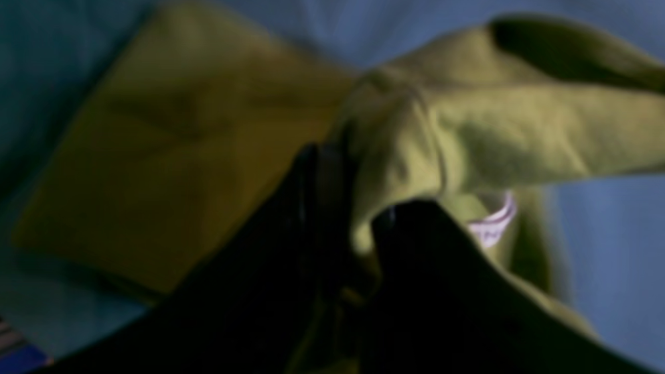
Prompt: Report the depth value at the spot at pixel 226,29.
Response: 226 mm

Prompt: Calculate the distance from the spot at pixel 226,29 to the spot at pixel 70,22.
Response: 96 mm

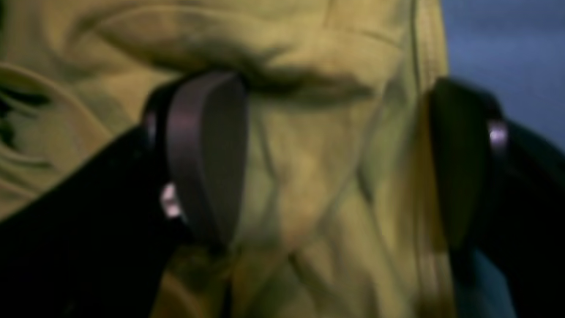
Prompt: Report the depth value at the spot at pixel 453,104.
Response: 83 mm

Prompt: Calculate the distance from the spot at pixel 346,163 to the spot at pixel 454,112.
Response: 29 mm

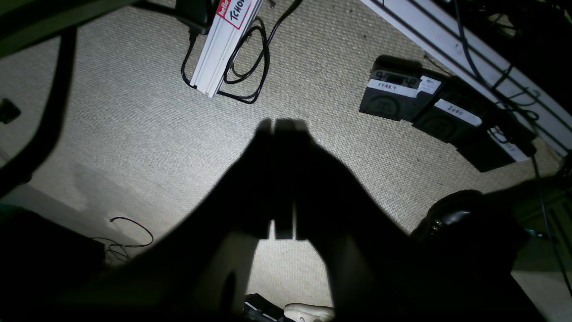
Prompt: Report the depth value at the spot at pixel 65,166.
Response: 1134 mm

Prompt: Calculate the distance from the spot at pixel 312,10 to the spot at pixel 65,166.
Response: 1172 mm

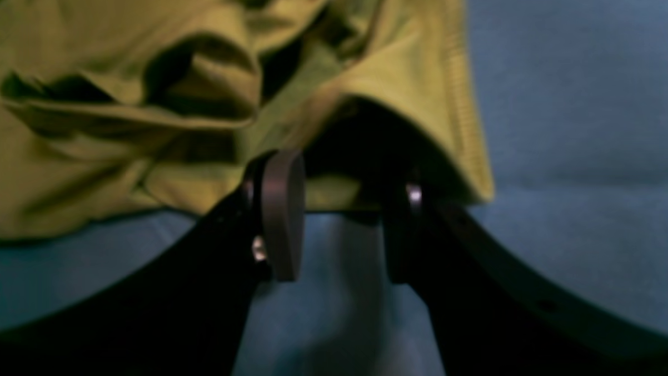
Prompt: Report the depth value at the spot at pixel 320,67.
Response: 131 mm

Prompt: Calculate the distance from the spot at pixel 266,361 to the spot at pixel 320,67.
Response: 134 mm

